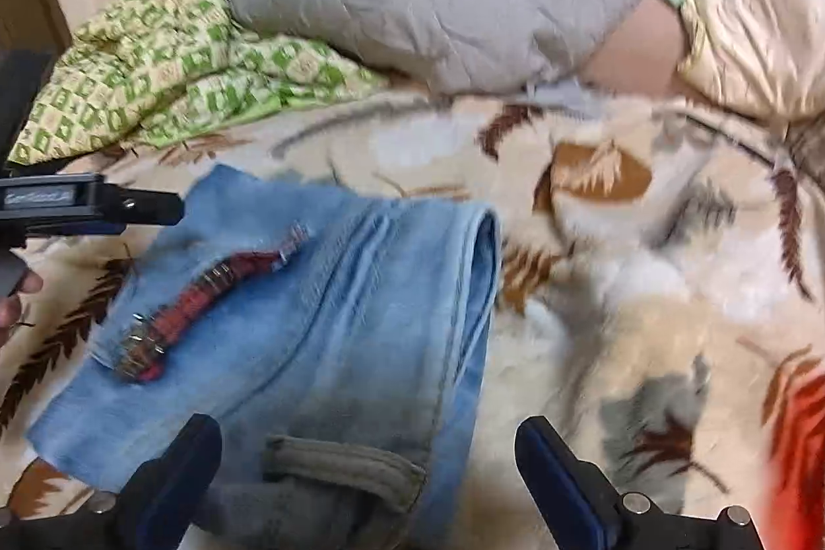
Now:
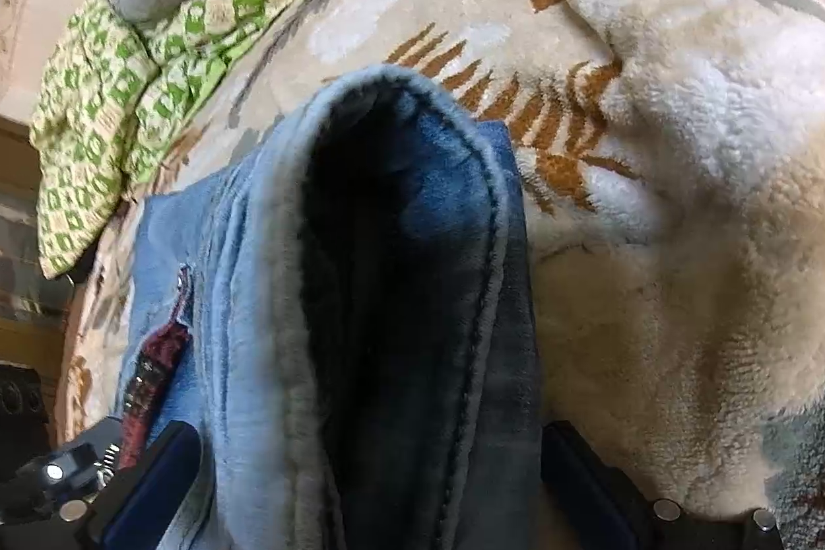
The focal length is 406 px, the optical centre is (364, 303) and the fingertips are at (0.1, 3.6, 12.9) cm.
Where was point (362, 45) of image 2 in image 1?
[412, 169]
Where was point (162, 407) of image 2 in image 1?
[226, 297]
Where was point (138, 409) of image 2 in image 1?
[208, 287]
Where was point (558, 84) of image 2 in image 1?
[530, 252]
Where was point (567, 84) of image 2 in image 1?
[535, 254]
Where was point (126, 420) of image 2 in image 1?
[194, 291]
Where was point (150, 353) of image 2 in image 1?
[234, 262]
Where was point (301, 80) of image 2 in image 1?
[356, 164]
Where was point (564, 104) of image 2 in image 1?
[528, 263]
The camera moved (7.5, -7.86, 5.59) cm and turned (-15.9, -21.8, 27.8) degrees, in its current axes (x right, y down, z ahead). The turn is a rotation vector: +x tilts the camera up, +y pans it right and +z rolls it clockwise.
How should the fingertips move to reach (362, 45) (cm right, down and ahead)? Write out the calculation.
Match in image 1: (412, 169)
Lens distortion: large, but it mostly cancels out here
Corrected for the turn = (412, 169) rotated by (15.9, 21.8, -27.8) degrees = (477, -44)
Shift in x = 477 - 362 = 115 px
Pixels from centre = 477 - 364 = 113 px
Depth = (focal length * move right - pixels from centre * move ahead) / shift = (406 * 7.5 - 113 * 5.59) / 115 = (3045 - 631.67) / 115 = 2413.33 / 115 = 21.0 cm
Right of the camera ~ -0.1 cm
Down from the camera ~ -15.6 cm
Offset = (right, down, depth) - fingertips = (-0.1, -15.6, 21.0) - (0.1, 3.6, 12.9) = (-0.2, -19.2, 8.1) cm
Is that point where the fingertips would close? no
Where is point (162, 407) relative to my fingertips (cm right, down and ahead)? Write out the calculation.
Match in image 1: (226, 297)
Lens distortion: too large to triangulate
Estimated depth ~ 14.1 cm
Right of the camera ~ -7.9 cm
Down from the camera ~ 4.1 cm
Offset = (right, down, depth) - fingertips = (-7.9, 4.1, 14.1) - (0.1, 3.6, 12.9) = (-8.0, 0.5, 1.2) cm
Is that point where the fingertips would close? no
